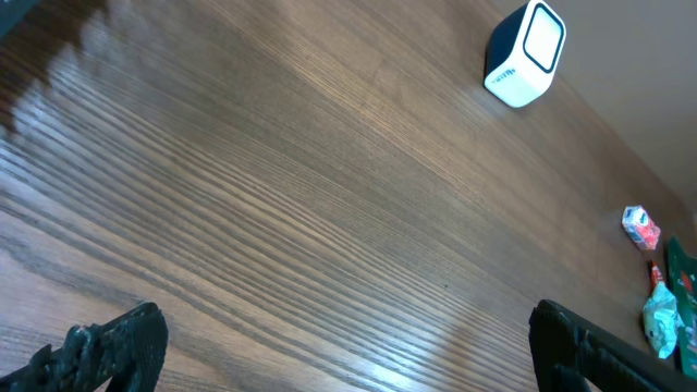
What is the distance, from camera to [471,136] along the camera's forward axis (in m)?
0.48

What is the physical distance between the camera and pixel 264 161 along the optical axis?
308mm

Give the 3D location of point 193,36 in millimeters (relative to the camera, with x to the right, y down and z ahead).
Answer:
(-135, -139, 303)

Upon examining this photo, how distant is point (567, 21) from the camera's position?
23.36 inches

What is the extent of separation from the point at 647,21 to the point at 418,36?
0.40 m

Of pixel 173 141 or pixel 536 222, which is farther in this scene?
pixel 536 222

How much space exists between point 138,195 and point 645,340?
77.7 centimetres

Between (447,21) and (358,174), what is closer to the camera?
(358,174)

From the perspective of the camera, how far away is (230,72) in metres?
0.31

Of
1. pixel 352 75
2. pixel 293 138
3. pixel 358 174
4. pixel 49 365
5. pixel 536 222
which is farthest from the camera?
pixel 536 222

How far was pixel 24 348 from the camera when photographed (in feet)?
0.66

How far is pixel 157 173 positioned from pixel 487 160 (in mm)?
400

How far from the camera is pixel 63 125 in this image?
0.778 ft

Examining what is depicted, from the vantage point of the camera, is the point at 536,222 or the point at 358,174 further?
the point at 536,222

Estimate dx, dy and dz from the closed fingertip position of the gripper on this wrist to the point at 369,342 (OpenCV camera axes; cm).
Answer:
(1.9, 9.8, 22.3)

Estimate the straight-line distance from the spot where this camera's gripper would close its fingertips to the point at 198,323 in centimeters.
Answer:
19.6

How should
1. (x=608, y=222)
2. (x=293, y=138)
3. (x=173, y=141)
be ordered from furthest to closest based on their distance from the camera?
(x=608, y=222) > (x=293, y=138) > (x=173, y=141)

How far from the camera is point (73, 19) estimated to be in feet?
0.84

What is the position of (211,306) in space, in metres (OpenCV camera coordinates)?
(-0.101, 0.080, 0.258)

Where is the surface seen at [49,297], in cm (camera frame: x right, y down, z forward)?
(-18.2, 6.1, 21.2)

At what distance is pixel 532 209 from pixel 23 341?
1.810 ft

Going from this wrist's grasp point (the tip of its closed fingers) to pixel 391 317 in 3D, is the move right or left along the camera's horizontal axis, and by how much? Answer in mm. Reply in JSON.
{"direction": "right", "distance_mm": 41}

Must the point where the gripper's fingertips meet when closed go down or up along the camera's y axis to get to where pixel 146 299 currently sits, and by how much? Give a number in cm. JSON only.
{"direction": "down", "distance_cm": 3.6}

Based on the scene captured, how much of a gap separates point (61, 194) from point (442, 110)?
15.78 inches

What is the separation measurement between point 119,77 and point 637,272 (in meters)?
0.83

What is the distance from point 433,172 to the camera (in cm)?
41.8

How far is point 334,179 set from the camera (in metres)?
0.34
